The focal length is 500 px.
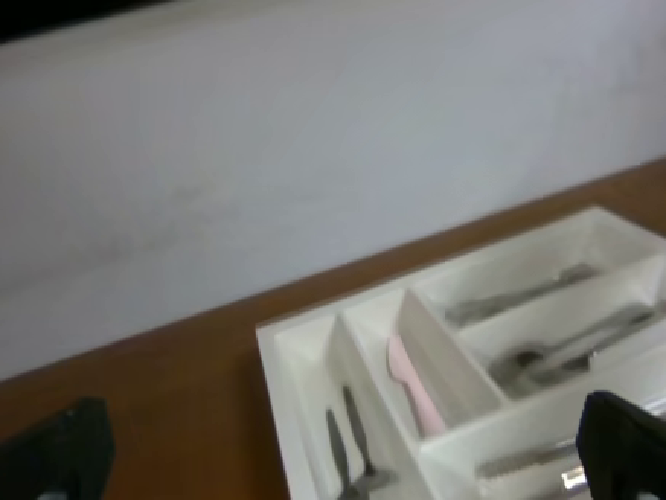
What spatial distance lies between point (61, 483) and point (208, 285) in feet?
2.031

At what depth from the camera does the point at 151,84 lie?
58.0 cm

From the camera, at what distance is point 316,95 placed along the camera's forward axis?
62.4 cm

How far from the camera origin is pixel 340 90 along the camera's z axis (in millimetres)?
628

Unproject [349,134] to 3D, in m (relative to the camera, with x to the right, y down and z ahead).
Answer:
(0.023, -0.152, 0.651)

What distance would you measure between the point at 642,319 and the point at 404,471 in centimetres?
28.4

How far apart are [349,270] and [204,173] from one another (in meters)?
0.235

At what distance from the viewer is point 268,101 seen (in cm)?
61.4

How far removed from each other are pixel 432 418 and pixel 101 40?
1.734ft

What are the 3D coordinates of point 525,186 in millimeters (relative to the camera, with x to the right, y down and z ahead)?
(293, -96, 742)

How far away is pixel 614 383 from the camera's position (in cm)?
37.9

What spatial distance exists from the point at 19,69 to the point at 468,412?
0.586m

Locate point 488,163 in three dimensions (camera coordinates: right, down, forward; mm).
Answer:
(227, -126, 713)

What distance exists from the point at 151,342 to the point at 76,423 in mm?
613

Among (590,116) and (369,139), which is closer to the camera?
(369,139)

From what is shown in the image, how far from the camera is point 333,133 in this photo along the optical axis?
645mm

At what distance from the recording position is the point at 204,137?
0.614 metres

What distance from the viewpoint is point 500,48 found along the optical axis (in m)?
0.653

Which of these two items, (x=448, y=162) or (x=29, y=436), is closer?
(x=29, y=436)

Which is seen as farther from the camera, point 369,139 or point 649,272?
point 369,139

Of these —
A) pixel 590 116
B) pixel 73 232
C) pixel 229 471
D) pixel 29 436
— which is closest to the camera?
pixel 29 436

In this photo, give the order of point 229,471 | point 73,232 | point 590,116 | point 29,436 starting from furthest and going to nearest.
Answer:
point 590,116 → point 73,232 → point 229,471 → point 29,436

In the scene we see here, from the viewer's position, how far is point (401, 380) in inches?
19.02
